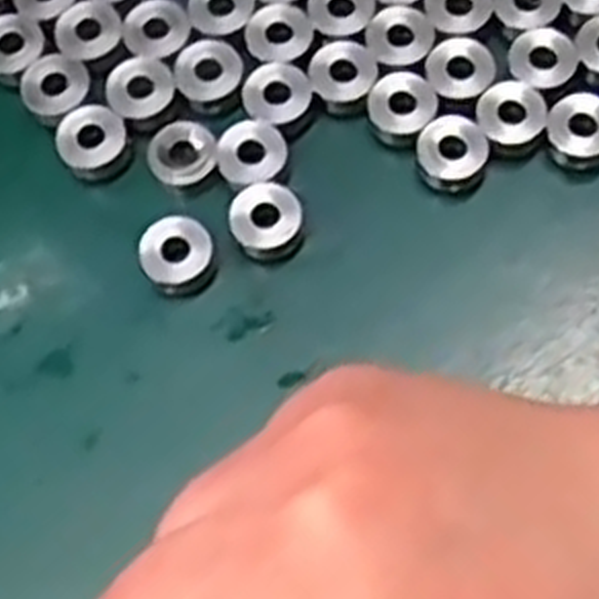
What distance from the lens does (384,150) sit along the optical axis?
0.349 metres

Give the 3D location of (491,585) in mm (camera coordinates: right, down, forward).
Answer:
(29, 43, 185)

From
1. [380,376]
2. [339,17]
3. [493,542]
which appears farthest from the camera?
[339,17]

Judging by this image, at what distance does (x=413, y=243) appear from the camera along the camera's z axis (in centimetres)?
34.0

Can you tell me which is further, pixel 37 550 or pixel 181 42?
pixel 181 42

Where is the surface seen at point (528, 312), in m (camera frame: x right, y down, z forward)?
(0.062, 0.004, 0.330)

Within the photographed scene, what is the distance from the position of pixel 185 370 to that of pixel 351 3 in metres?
0.118

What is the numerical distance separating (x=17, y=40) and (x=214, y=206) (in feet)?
0.259

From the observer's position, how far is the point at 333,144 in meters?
0.351

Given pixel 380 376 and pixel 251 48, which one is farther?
pixel 251 48

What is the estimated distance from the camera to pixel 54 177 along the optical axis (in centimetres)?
35.8

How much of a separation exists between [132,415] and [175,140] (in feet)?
0.257

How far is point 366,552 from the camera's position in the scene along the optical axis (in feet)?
0.580

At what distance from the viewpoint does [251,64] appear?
0.354 metres

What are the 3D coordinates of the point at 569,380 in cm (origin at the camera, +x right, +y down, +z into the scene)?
(7.2, 2.2, 32.2)

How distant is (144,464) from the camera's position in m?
0.328

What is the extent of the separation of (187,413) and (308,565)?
15.7 centimetres

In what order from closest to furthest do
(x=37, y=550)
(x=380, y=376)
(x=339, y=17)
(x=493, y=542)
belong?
1. (x=493, y=542)
2. (x=380, y=376)
3. (x=37, y=550)
4. (x=339, y=17)

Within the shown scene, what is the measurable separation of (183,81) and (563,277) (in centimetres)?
12.1

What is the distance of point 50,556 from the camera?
1.062ft

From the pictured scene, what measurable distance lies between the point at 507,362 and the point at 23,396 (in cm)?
13.1

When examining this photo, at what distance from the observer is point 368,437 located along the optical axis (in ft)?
0.632

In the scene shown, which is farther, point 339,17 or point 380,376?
point 339,17
